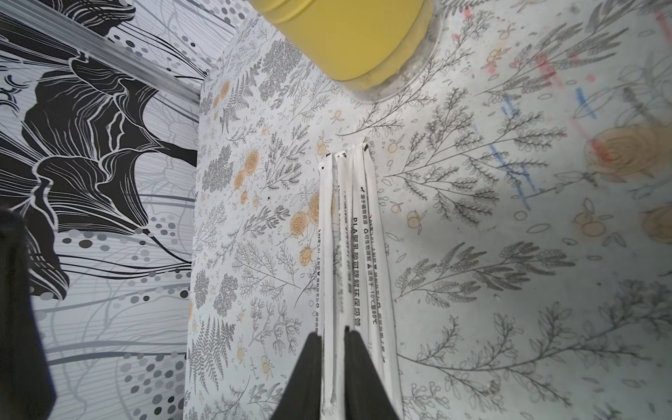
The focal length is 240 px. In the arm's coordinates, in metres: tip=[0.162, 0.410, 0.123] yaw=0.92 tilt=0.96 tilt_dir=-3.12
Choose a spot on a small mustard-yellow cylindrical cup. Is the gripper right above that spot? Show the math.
Small mustard-yellow cylindrical cup: at (360, 38)
Spot straight below the gripper: (432, 312)
Gap right in the image ≈ -0.008 m
Gap up in the image ≈ 0.177 m
Image right, in the arm's axes = (cos(yaw), sin(yaw)) = (cos(0.92), sin(0.92)) = (0.606, 0.796)
Image up, in the arm's axes = (-sin(yaw), cos(yaw)) = (-0.796, 0.606)
Move = gap right × image right + gap up × image up = -0.008 × (0.606, 0.796) + 0.177 × (-0.796, 0.606) = (-0.146, 0.101) m
Goal = tip + move = (0.162, 0.410) + (-0.146, 0.101) = (0.016, 0.511) m
Length of the move = √((-0.146)² + 0.101²) = 0.178 m
Lined up (within 0.02 m)? 0.178 ≥ 0.02, so no
